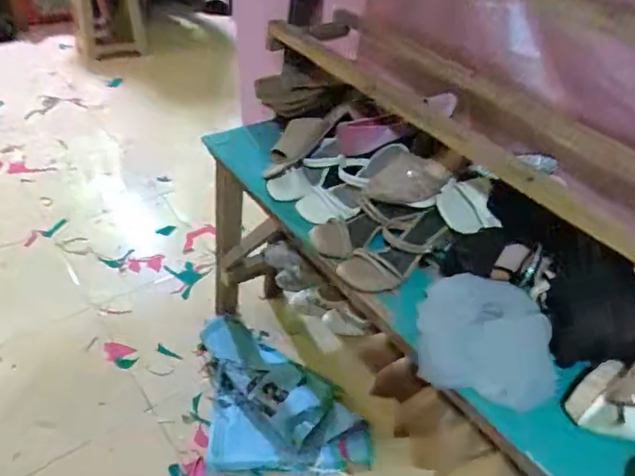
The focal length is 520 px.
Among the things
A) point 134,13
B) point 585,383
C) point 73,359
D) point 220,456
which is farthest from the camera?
point 134,13

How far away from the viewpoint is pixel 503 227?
80.1 centimetres

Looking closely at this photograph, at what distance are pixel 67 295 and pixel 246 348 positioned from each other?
0.60 meters

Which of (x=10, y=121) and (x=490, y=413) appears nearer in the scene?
(x=490, y=413)

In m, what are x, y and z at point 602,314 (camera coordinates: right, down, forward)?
(0.401, 0.108, 0.725)

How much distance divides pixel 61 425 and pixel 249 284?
599mm

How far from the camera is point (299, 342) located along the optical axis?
4.781 ft

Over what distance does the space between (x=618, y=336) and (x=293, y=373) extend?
0.81m

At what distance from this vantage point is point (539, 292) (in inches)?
29.22

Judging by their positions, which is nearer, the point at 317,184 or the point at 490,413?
the point at 490,413

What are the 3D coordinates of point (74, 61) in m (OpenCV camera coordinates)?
(-1.090, -0.794, 2.318)

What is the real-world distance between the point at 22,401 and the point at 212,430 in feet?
1.56

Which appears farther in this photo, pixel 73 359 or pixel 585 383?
pixel 73 359

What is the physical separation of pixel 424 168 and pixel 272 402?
0.72 metres

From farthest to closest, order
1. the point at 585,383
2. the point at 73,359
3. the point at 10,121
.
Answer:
the point at 10,121
the point at 73,359
the point at 585,383

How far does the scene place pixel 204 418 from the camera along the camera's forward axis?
1.25 meters

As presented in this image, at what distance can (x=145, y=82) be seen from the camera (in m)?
2.15

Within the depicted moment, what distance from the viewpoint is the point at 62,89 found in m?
2.26

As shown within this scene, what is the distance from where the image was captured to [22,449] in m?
1.17

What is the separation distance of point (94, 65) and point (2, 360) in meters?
1.50

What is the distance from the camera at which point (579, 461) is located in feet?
2.08

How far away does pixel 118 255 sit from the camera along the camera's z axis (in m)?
1.64

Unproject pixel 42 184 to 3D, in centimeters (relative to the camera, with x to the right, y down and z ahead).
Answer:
(-95.7, -18.6, 179.7)
